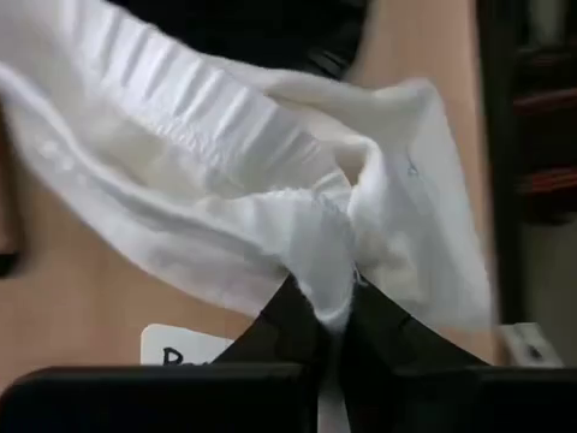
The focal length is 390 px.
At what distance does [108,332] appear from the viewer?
193 mm

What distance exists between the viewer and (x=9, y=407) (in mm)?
35

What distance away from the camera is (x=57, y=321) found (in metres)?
0.190

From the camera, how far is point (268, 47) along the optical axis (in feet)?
0.589

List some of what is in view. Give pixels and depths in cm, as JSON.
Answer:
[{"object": "white cloth", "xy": [341, 271], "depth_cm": 9.6}]

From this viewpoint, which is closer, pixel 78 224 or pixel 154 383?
pixel 154 383

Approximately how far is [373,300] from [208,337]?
0.456 feet

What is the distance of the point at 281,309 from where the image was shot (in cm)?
7.6

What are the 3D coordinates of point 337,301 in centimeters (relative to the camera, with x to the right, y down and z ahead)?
(1.0, 1.8, 8.4)

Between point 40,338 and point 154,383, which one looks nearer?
point 154,383

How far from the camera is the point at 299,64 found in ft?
0.597

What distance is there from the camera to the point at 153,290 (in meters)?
0.196

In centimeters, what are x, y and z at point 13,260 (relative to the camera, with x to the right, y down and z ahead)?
(-13.5, 2.2, 18.8)

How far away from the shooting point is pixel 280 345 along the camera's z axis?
6.3 cm

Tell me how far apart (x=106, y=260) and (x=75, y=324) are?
0.035m

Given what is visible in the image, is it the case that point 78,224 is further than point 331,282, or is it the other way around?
point 78,224

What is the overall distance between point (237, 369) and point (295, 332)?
32 millimetres

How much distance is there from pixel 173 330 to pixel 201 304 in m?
0.019
